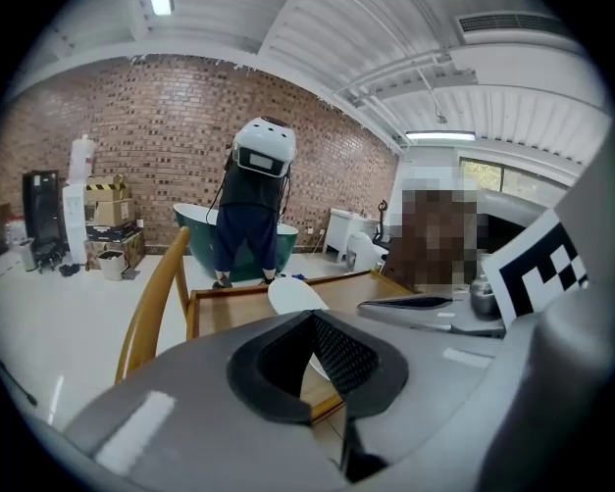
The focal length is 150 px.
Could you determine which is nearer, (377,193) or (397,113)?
(397,113)

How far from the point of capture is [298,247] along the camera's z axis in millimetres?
2389

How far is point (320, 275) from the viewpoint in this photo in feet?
6.201

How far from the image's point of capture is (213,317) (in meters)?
0.250

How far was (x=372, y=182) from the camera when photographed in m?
2.757

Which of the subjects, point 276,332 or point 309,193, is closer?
point 276,332

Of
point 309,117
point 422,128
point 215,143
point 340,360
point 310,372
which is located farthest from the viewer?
point 422,128

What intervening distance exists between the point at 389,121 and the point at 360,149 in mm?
785

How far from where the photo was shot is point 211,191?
4.851ft

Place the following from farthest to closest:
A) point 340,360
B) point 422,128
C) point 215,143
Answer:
point 422,128 > point 215,143 > point 340,360

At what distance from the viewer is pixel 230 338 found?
6.6 centimetres

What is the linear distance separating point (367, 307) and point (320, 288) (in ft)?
0.989

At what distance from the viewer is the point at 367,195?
2.801 metres

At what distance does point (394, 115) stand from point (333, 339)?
3475mm

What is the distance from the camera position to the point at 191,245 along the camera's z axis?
1095 mm

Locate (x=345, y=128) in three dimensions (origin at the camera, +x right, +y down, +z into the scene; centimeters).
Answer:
(63.2, -193.2, 200.1)

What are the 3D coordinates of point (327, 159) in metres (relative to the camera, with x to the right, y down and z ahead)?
(0.303, -1.342, 2.069)

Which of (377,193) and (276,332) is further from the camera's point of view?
(377,193)

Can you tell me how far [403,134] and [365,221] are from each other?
2.054 m

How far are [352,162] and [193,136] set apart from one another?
237.5 cm

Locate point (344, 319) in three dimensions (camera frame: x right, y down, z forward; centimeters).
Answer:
(2.4, 4.8, 9.1)

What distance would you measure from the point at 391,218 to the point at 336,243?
1.908 metres

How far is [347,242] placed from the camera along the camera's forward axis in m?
2.068
